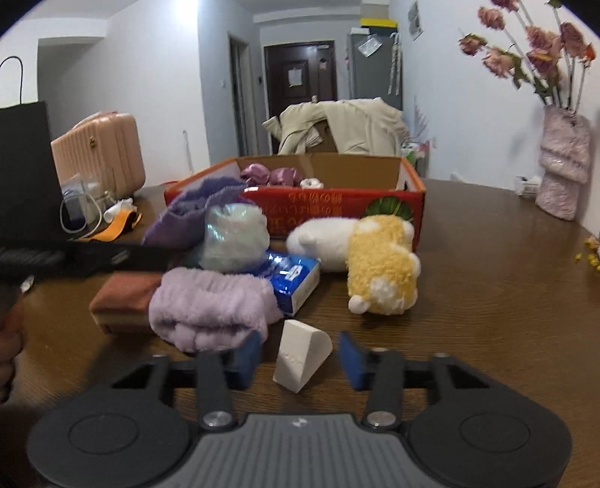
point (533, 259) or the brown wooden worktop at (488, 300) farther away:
point (533, 259)
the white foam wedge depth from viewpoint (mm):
160
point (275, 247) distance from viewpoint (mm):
323
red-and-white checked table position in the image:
Not in frame.
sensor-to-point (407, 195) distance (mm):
269
